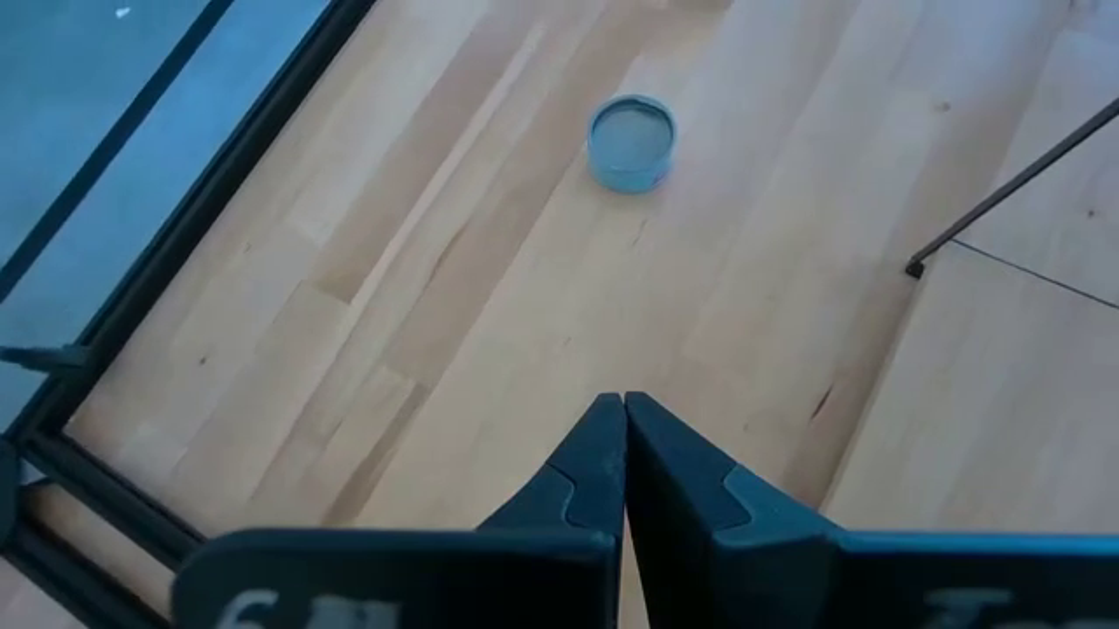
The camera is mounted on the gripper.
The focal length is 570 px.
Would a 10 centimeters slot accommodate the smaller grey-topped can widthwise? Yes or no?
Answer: yes
